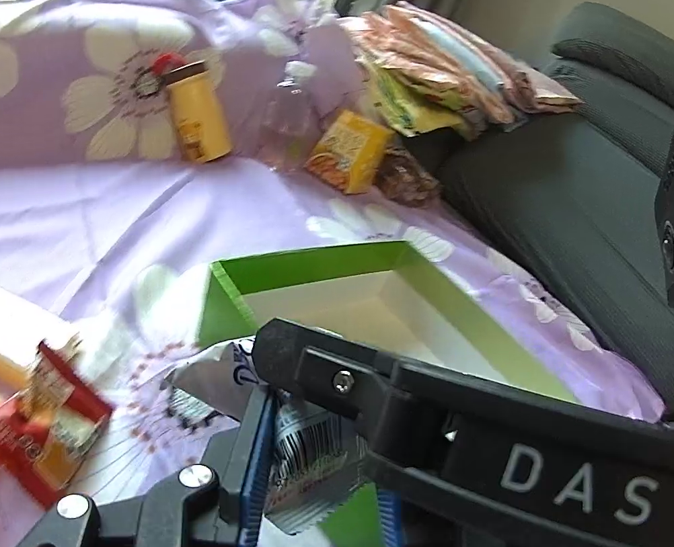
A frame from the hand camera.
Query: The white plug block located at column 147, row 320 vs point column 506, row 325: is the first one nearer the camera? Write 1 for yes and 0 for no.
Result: I'd need a view that shows the white plug block, and this one doesn't.
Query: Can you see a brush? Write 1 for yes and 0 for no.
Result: 0
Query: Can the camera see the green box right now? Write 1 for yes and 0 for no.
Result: 1
